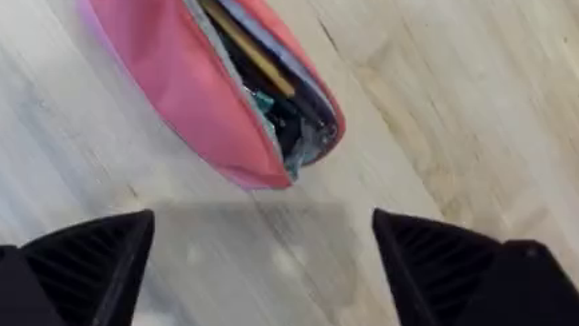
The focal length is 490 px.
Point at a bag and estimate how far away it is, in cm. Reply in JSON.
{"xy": [205, 47], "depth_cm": 32.8}
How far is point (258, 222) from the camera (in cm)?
41.2
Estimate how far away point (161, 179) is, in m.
0.40
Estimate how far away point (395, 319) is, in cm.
43.1
